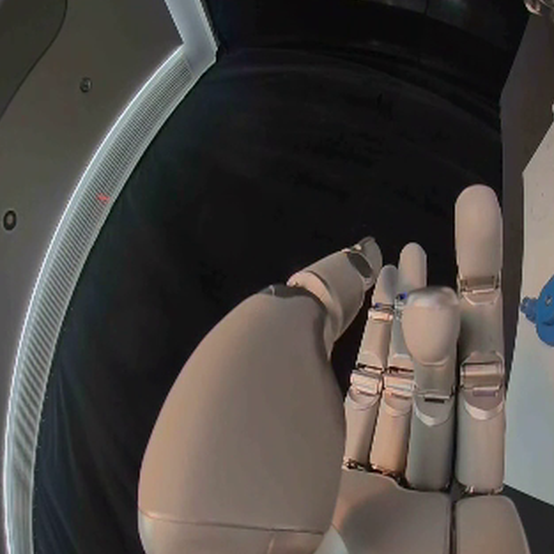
What's the depth to the surface at [526, 285]?
A. 59 cm
B. 35 cm
C. 20 cm
C.
How much farther from the camera is the surface at [124, 248] than the surface at [369, 202]?
A. 32 cm
B. 65 cm
A.
What's the camera depth reading for the surface at [105, 305]?
A. 167 cm
B. 91 cm
B.
Camera-to-surface at [314, 153] range?
A. 79 cm
B. 46 cm
A.
Between the surface at [105, 305] and the surface at [354, 138], what's the distance?
A. 110 cm
B. 63 cm
A.
